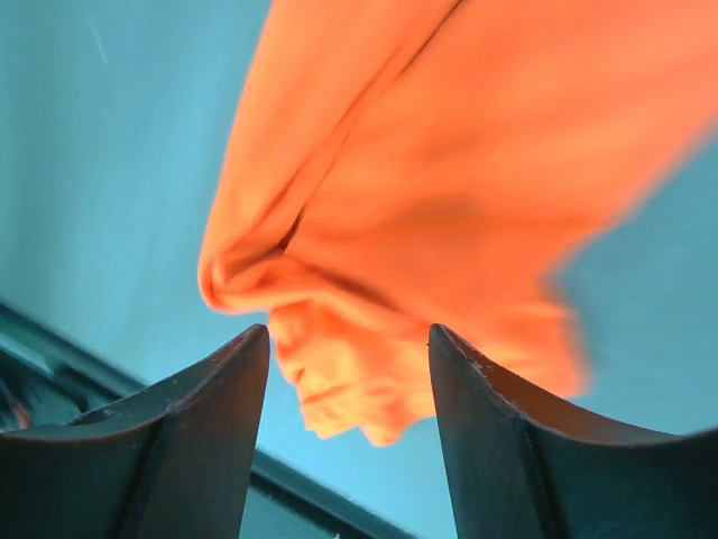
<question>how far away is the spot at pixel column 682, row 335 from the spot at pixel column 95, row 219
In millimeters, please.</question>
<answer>The distance separating the spot at pixel column 95, row 219 and the spot at pixel column 682, row 335 is roughly 355 millimeters.</answer>
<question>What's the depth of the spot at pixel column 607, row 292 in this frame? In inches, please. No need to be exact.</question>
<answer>The distance between the lens and the spot at pixel column 607, row 292 is 8 inches.</answer>
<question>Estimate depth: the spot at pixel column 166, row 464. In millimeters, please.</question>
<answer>Along the camera's viewing axis, the spot at pixel column 166, row 464 is 68 millimeters out.</answer>
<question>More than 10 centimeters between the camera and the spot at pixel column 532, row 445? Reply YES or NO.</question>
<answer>NO</answer>
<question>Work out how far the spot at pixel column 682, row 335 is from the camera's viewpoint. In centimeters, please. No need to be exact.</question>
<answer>The estimated depth of the spot at pixel column 682, row 335 from the camera is 21 centimeters.</answer>
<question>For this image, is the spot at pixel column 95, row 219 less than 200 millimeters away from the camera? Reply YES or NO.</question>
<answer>NO</answer>
